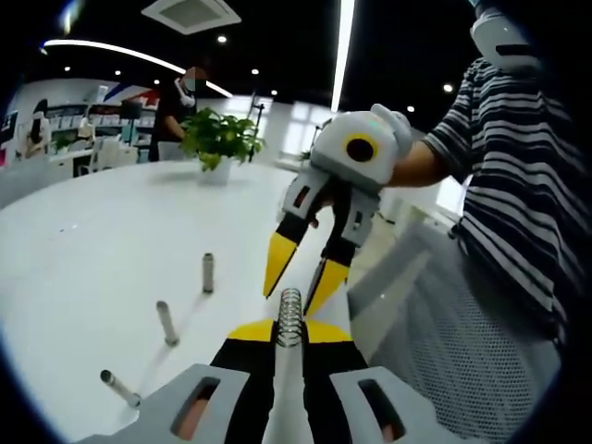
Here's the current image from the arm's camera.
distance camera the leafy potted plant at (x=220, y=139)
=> 705 millimetres.
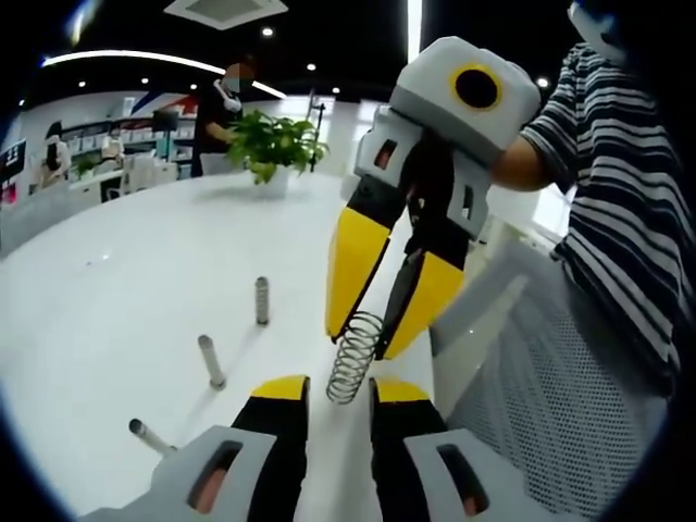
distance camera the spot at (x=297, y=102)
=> 4028 millimetres.
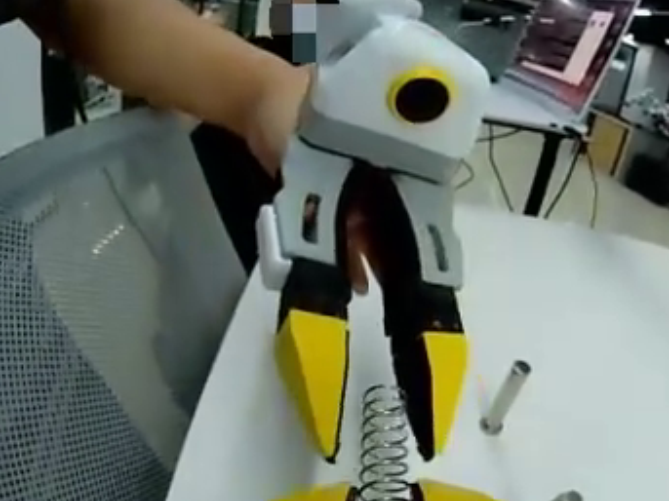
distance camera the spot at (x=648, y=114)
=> 3828 millimetres.
